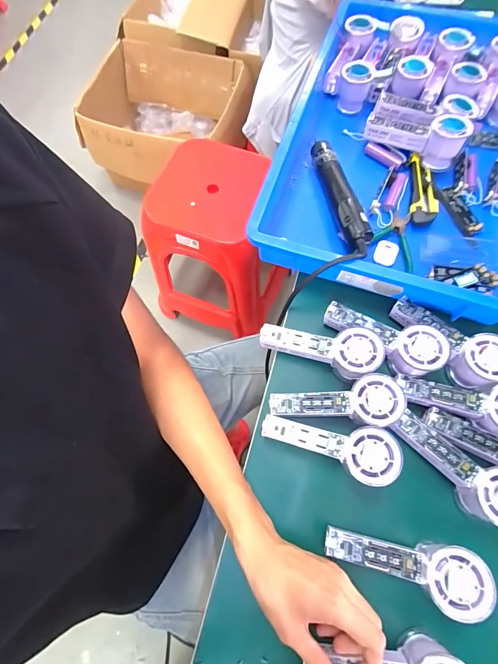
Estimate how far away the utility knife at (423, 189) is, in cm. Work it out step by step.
Opposite edges: (419, 155), (420, 226)
Actual span across the line of sight ≈ 11.0 cm
Apparent span = sqrt((420 - 419)^2 + (226 - 155)^2) = 71 px
Focal length ≈ 340 px
Distance from the camera = focal length * actual span / apparent span = 340 * 11.0 / 71 = 52.7 cm
